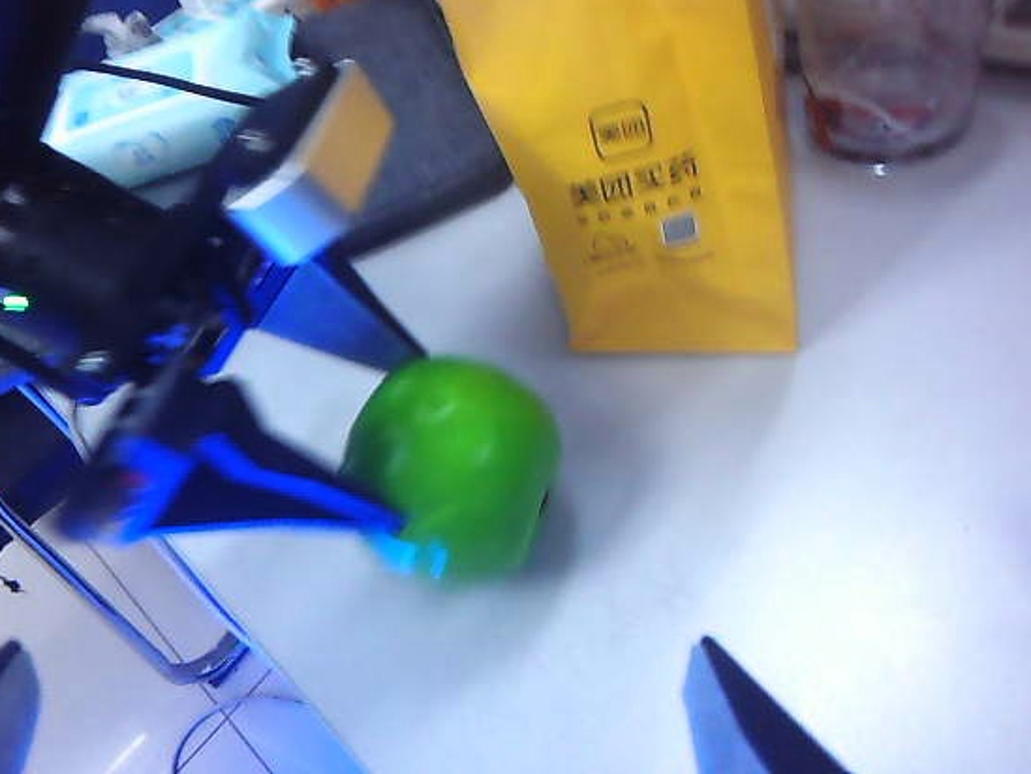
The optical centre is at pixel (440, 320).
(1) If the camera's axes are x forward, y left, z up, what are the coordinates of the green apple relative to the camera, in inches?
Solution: [11.0, -0.2, -1.5]
